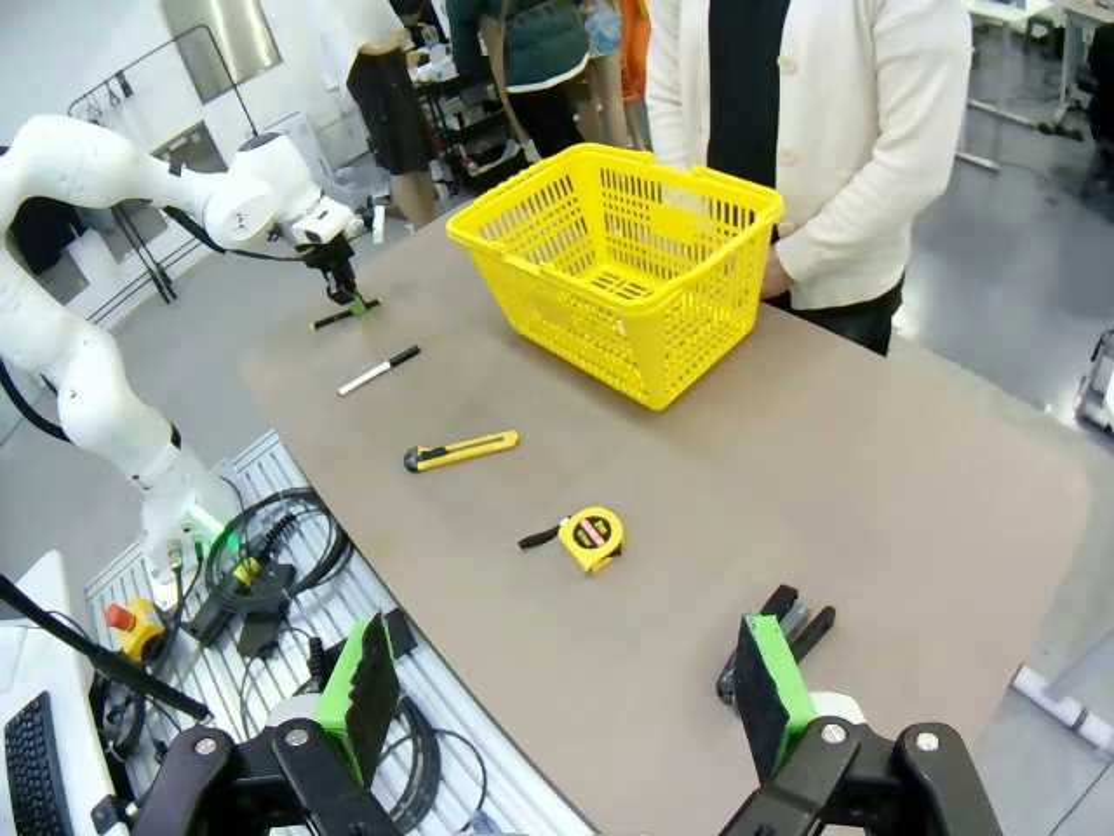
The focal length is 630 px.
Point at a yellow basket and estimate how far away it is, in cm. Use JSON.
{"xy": [620, 260], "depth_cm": 91.1}
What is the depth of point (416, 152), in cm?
251.2
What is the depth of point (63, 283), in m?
3.057
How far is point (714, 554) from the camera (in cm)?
58.7
